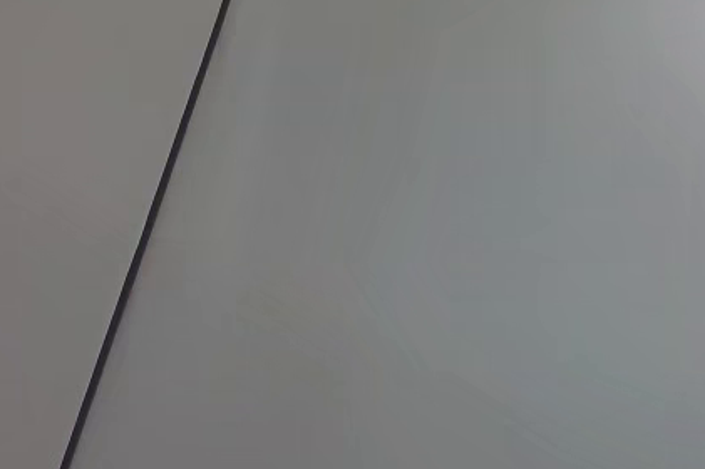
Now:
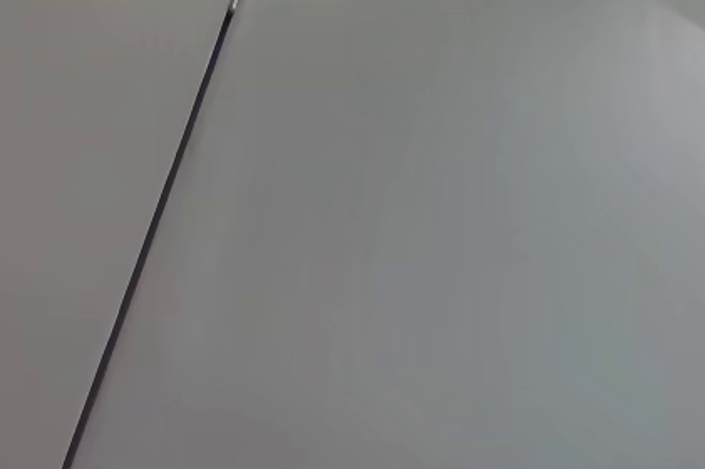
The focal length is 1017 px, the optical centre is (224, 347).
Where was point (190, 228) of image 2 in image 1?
[219, 137]
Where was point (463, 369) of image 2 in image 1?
[512, 287]
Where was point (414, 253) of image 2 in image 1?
[460, 163]
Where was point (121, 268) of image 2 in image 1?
[146, 180]
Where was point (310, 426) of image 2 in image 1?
[349, 347]
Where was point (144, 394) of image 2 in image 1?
[172, 314]
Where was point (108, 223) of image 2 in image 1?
[131, 131]
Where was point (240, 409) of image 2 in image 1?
[274, 330]
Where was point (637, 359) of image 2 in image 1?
[698, 275]
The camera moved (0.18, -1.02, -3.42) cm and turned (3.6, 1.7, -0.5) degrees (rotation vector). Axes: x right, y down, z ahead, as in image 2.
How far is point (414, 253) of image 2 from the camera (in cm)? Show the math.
Same point in image 1: (460, 163)
Lens distortion: small
Without the rotation = (460, 163) rotated by (-3.6, -1.7, 0.5) degrees = (428, 231)
Disparity in y = 231 - 253 = -22 px
Pixels from centre = 231 - 347 = -116 px
Depth = (focal length * move down - pixels from centre * move ahead) / disparity = (1017 * (-1.02) - (-116) * (-3.42)) / (-22) = (-1037.34 - 396.72) / (-22) = -1434.06 / (-22) = 65.2 cm
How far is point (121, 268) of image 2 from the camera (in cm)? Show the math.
Same point in image 1: (146, 180)
Lens distortion: small
Without the rotation = (146, 180) rotated by (-3.6, -1.7, 0.5) degrees = (118, 244)
Disparity in y = 244 - 268 = -24 px
Pixels from centre = 244 - 347 = -103 px
Depth = (focal length * move down - pixels from centre * move ahead) / disparity = (1017 * (-1.02) - (-103) * (-3.42)) / (-24) = (-1037.34 - 352.26) / (-24) = -1389.6 / (-24) = 57.9 cm
